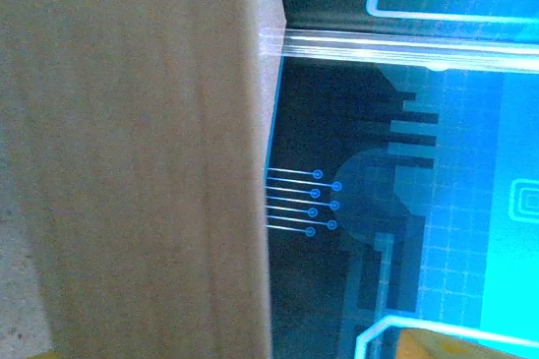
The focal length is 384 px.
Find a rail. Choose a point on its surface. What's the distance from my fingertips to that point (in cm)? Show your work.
Where the fingertips would meet: at (278, 347), depth ≈ 9.3 cm
Rail: at (431, 51), depth ≈ 70.4 cm
Forward = object depth - fingertip depth = 70.4 - 9.3 = 61.1 cm
Right of the fingertips ≈ 29.1 cm
Down from the fingertips ≈ -32.0 cm
Distance = √(forward² + right² + down²) = √(61.1² + 29.1² + (-32.0)²) = 74.9 cm
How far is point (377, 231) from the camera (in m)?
0.705
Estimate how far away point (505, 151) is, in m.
0.683
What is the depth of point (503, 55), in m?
0.680
